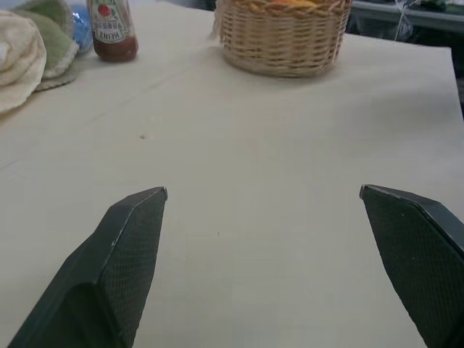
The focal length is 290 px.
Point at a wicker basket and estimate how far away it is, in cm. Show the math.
Location: (272, 38)
Edge pixels: (220, 38), (341, 38)
Apparent size = 341 - 220 = 121 px
True size ≈ 17.5 cm
Depth = focal length · true size / apparent size = 290 · 17.5 / 121 = 41.9 cm
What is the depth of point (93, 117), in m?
0.32
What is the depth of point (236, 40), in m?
0.41
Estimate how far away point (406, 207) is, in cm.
7.7
